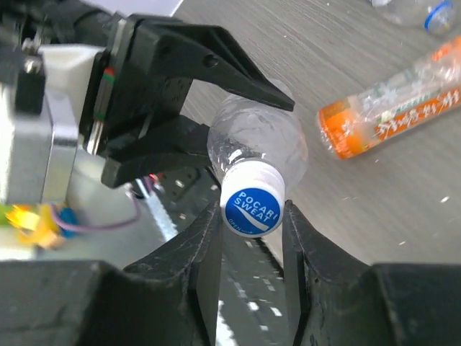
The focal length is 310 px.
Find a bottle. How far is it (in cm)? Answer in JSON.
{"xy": [456, 76], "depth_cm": 28.1}
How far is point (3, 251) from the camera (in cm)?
65.2
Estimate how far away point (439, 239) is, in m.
0.312
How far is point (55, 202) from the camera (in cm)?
13.6
